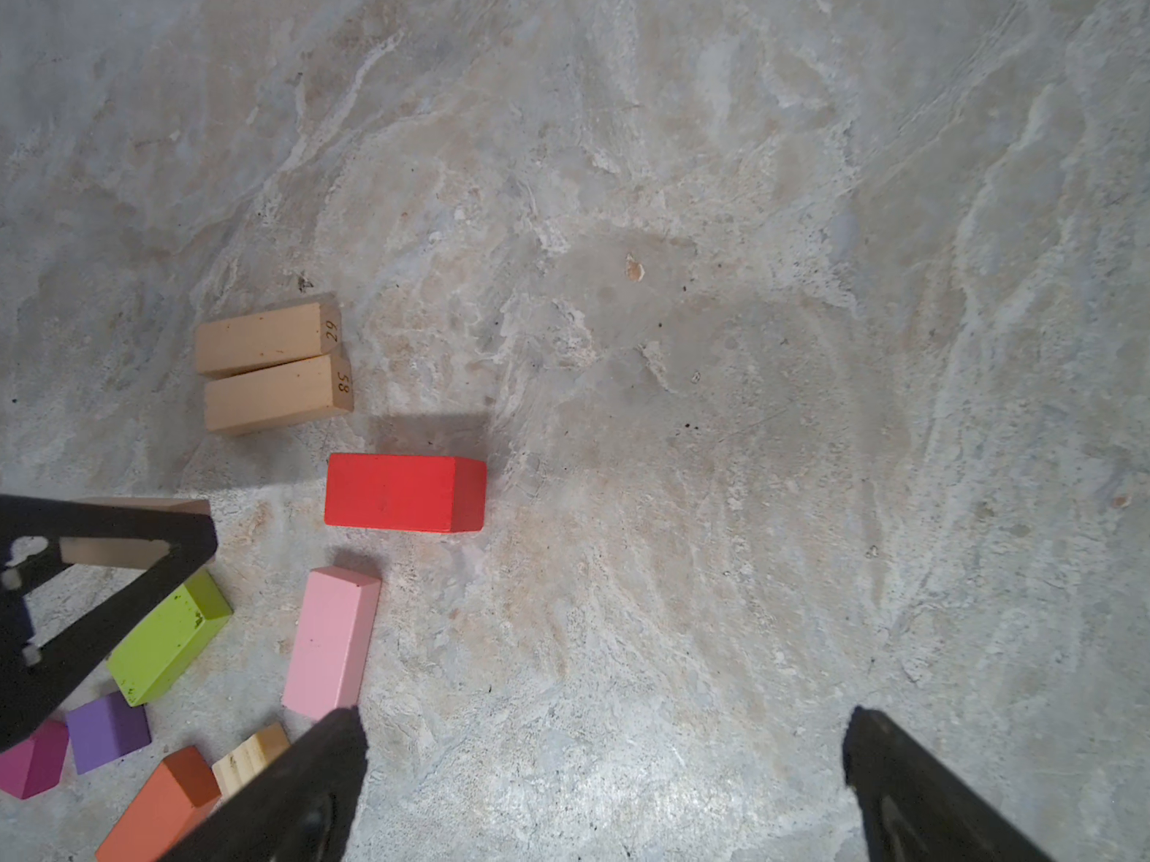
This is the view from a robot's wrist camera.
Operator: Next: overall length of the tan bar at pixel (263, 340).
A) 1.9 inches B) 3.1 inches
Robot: B)
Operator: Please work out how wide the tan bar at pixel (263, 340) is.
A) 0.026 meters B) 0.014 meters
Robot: A)
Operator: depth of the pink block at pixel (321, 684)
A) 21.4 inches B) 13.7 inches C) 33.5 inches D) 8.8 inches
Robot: D)
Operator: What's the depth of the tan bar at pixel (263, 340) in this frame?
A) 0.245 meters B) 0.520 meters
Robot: A)
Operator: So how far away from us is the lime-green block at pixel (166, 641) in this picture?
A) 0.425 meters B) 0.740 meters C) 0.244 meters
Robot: C)
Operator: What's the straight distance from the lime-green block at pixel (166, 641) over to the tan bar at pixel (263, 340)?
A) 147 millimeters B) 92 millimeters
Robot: A)
